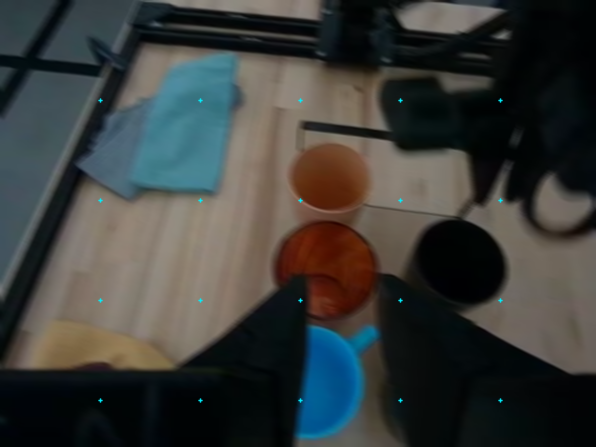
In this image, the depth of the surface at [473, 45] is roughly 0.627 meters.
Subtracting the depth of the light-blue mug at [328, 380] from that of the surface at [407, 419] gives -0.267 meters.
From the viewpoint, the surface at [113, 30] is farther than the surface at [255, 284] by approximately 1.518 meters.
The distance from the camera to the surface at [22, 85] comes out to 1.843 meters.
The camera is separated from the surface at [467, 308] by 0.329 meters.
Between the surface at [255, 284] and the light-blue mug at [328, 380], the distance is 0.181 meters.
